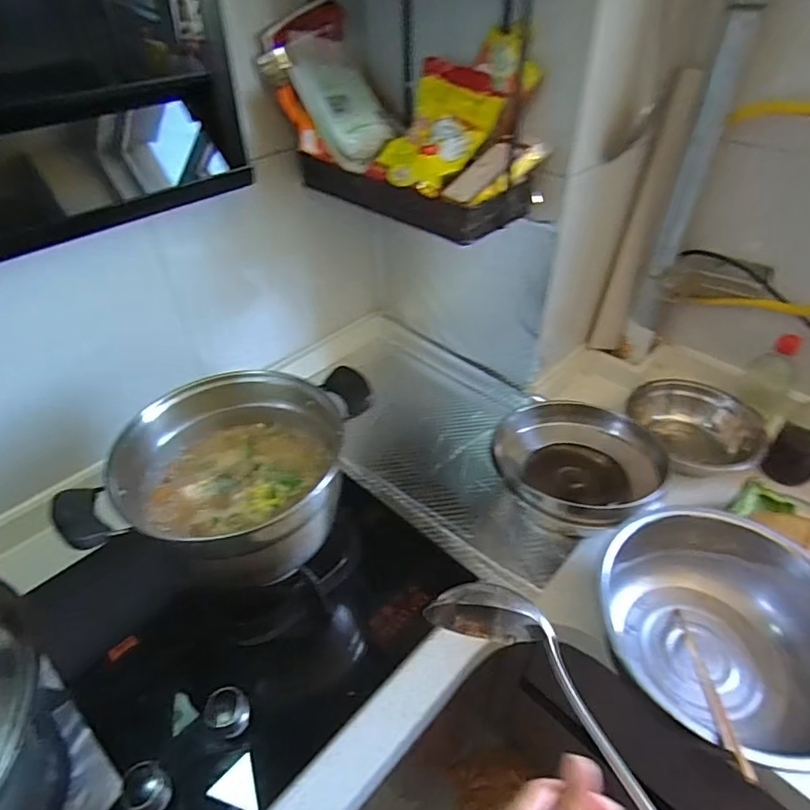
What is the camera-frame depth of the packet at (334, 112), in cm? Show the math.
Opposite edges: (294, 39), (372, 162)
True size parallel to the image plane ≈ 21.9 cm
Apparent size = √((372 - 294)² + (162 - 39)²) = 146 px
Focal length ≈ 520 px
Distance = focal length · true size / apparent size = 520 · 21.9 / 146 = 78.0 cm
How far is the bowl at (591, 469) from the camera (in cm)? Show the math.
Opposite edges: (491, 462), (669, 462)
True size parallel to the image plane ≈ 27.7 cm
Apparent size = 669 - 491 = 178 px
Distance = focal length · true size / apparent size = 520 · 27.7 / 178 = 80.9 cm
